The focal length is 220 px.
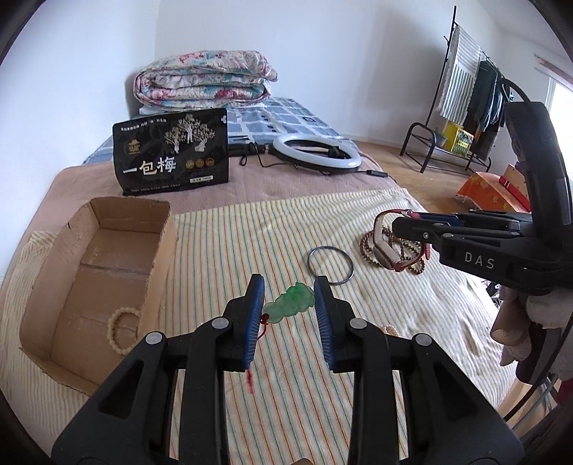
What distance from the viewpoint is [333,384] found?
0.186 meters

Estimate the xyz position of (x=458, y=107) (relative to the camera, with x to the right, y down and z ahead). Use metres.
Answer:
(1.588, -1.093, 1.351)

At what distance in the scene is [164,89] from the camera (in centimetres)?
81.0

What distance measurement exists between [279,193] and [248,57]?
878mm

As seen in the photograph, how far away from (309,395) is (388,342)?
17.1cm

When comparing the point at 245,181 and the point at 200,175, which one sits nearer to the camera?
the point at 200,175

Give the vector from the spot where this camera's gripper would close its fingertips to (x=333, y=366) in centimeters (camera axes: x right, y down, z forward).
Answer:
(1.6, 1.3, -6.8)

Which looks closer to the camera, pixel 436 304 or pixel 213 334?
pixel 213 334

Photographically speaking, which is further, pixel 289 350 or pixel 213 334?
pixel 289 350

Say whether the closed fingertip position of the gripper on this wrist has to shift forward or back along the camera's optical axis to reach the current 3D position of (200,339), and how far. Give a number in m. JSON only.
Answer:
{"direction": "back", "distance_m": 0.067}

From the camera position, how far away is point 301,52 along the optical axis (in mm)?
1247

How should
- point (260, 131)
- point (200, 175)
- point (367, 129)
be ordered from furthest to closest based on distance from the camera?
1. point (367, 129)
2. point (260, 131)
3. point (200, 175)

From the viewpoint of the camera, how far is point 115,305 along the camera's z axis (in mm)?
198

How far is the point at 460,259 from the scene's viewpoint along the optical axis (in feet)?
0.323

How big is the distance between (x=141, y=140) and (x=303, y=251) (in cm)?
35.8

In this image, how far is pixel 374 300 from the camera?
276 mm

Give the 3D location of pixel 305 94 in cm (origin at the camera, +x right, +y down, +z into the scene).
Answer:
(13.9, -101.5, 149.5)

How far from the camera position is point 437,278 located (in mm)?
318

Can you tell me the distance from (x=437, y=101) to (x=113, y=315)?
2245 mm

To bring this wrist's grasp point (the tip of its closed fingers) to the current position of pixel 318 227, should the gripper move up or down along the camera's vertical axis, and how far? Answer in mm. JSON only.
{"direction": "up", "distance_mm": 31}

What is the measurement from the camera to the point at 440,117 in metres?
1.630

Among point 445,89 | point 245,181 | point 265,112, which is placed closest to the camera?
point 245,181

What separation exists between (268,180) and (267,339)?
1.108ft

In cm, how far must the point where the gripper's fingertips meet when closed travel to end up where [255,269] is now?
16.5

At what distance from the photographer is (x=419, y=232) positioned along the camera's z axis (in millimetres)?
151

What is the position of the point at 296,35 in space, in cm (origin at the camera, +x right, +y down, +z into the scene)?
(6.6, -135.6, 114.3)

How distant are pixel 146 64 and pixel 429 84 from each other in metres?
2.428
